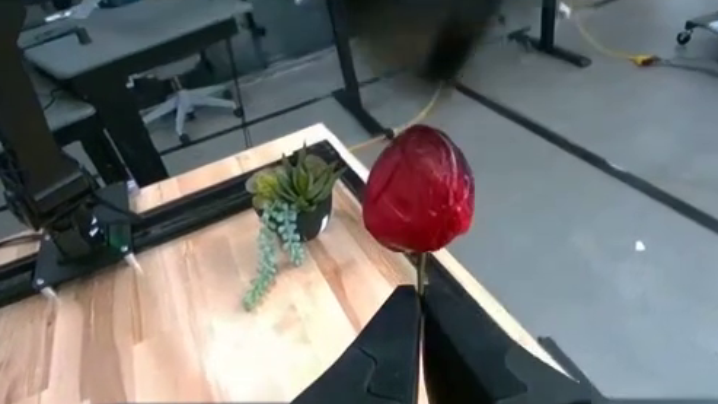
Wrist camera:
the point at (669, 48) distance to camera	120.0 inches.
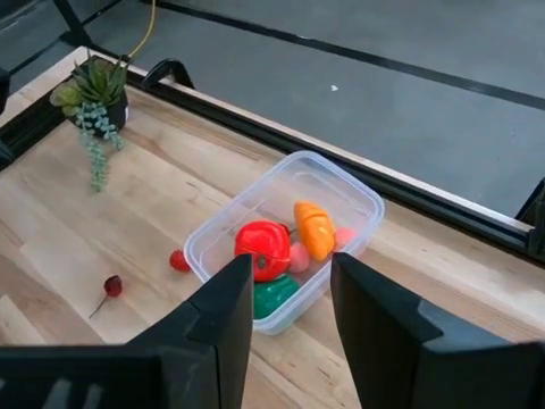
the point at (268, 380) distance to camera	13.9 inches.
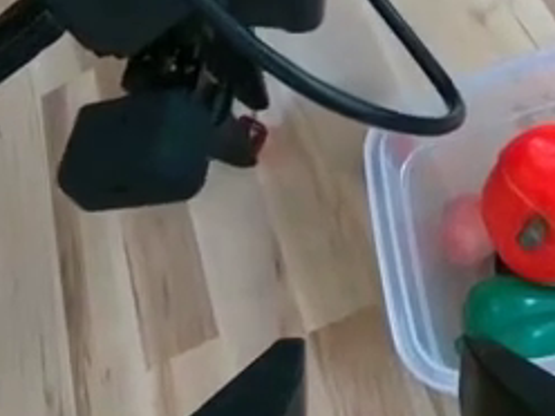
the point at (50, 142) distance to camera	19.6 inches.
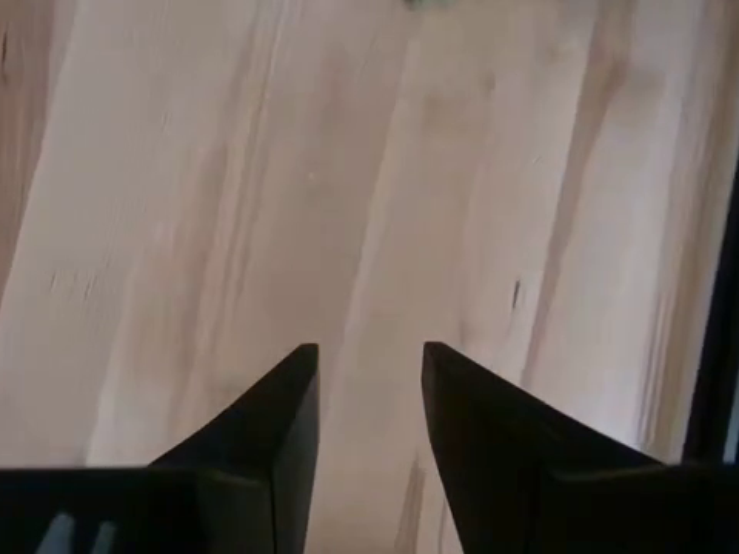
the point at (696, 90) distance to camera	10.7 inches.
